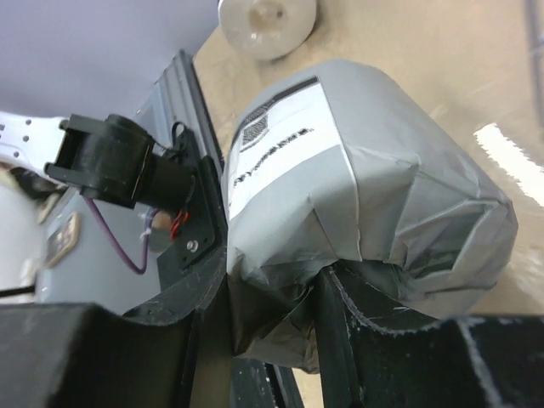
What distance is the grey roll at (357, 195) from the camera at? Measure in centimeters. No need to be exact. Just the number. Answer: 9
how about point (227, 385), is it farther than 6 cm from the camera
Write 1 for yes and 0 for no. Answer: 1
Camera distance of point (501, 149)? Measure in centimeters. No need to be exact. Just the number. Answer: 21
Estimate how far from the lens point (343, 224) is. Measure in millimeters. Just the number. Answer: 99
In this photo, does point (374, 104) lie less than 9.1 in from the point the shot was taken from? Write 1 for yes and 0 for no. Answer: 1
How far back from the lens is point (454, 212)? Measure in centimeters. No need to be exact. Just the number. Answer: 10
